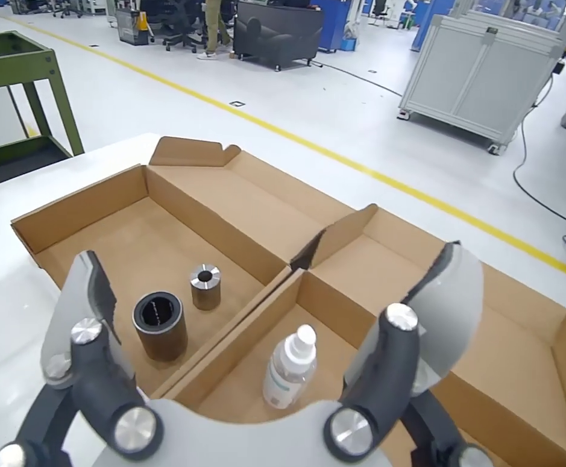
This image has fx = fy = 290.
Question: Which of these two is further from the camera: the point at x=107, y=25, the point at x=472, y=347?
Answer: the point at x=107, y=25

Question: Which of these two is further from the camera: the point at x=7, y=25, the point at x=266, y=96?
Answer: the point at x=7, y=25

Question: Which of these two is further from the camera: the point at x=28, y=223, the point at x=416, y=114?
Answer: the point at x=416, y=114

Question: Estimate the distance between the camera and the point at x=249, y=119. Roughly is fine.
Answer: approximately 220 centimeters

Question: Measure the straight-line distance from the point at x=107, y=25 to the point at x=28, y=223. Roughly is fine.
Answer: approximately 549 centimeters

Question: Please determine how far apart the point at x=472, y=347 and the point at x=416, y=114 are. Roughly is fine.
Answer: approximately 287 centimeters

